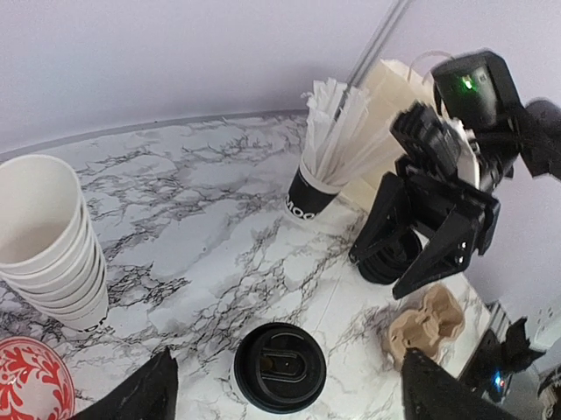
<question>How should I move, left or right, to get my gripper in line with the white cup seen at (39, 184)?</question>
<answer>I'm going with left.</answer>
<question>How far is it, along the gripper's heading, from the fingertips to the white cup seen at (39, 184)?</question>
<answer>Roughly 0.103 m.</answer>
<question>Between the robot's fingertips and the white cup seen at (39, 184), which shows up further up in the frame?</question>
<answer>In the frame, the white cup seen at (39, 184) appears further up.</answer>
